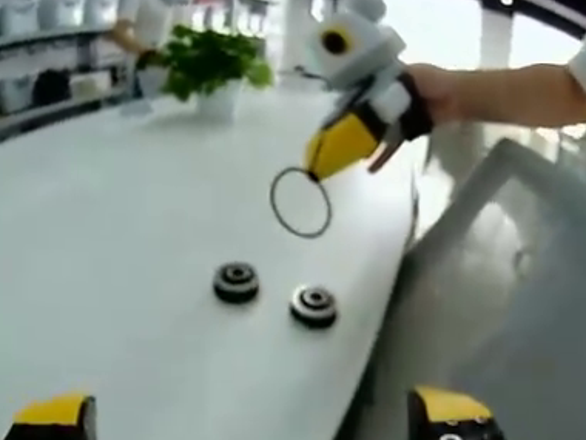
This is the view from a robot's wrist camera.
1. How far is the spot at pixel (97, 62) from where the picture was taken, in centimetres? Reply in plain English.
From the lens, the spot at pixel (97, 62) is about 224.2 centimetres away.
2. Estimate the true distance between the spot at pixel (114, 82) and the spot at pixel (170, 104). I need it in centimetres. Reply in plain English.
Measured in 3D, the distance from the spot at pixel (114, 82) to the spot at pixel (170, 104) is 179.5 centimetres.
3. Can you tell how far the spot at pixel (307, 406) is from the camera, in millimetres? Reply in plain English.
The spot at pixel (307, 406) is at a depth of 203 millimetres.
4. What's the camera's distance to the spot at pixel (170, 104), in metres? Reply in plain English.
The estimated depth of the spot at pixel (170, 104) from the camera is 1.200 metres.
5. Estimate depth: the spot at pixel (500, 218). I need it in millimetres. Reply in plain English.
The spot at pixel (500, 218) has a depth from the camera of 277 millimetres.
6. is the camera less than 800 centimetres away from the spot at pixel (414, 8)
Yes
